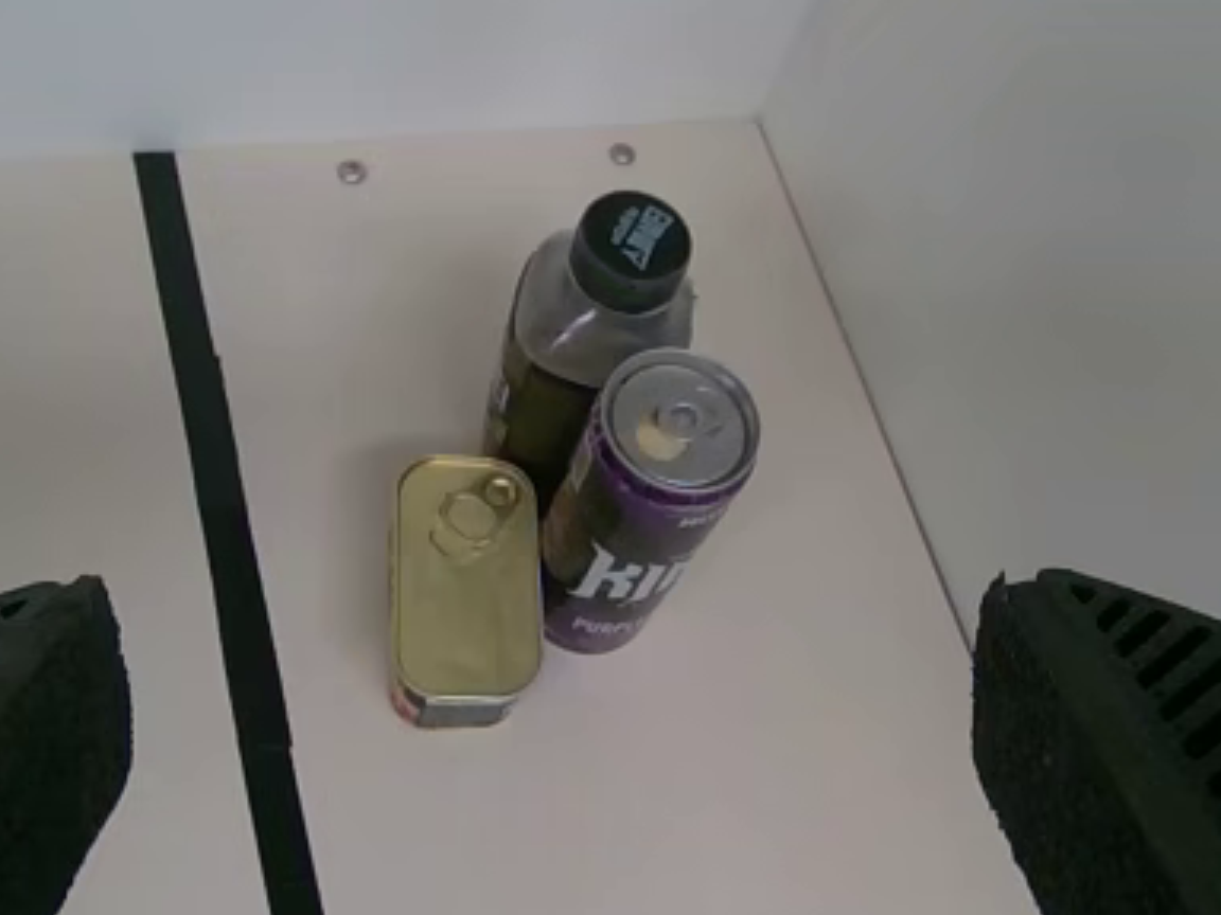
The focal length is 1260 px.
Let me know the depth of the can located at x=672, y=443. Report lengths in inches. Depth: 16.0 in.
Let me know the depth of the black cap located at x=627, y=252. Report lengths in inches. Depth: 16.4 in.
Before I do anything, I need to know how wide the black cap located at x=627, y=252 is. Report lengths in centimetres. Around 3.8 cm across.
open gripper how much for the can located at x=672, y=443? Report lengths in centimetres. It measures about 5.1 cm.
